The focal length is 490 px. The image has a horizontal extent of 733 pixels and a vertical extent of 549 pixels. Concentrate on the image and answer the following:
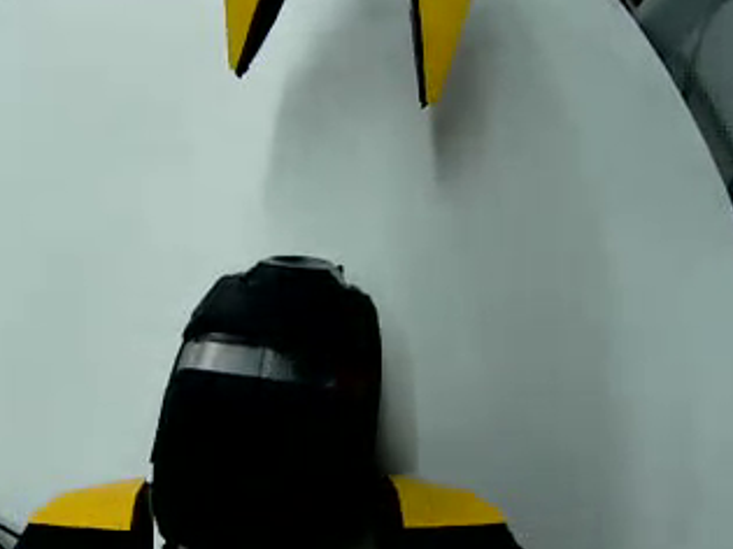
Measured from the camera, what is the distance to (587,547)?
14.8 centimetres

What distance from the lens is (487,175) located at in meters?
0.223

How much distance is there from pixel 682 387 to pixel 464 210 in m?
0.128

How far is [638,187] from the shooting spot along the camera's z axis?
23.0cm

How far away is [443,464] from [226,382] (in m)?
0.105

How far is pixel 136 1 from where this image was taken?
0.287 meters

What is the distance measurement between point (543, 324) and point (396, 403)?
0.068 m

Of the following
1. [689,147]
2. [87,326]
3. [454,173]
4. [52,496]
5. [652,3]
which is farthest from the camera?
[652,3]

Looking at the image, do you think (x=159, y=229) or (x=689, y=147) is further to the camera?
(x=689, y=147)

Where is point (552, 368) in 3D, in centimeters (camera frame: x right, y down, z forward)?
(7.3, 3.6, 18.0)

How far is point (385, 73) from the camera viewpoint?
9.99 inches

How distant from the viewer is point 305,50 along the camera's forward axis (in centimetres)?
26.0

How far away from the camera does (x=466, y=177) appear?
221mm

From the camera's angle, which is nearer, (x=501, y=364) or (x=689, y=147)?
(x=501, y=364)

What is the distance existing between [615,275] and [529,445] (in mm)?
89

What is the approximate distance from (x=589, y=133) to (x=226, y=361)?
9.44 inches

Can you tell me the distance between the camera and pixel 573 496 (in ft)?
0.514

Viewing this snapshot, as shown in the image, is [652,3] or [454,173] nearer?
[454,173]

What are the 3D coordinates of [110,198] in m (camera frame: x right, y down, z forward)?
(-0.116, -0.035, 0.201)

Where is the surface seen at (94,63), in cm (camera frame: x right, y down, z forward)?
(-16.4, -13.1, 24.9)

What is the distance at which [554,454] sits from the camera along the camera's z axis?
164mm

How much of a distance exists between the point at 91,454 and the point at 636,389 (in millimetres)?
212

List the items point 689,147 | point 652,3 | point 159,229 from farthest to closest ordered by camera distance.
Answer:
point 652,3 → point 689,147 → point 159,229
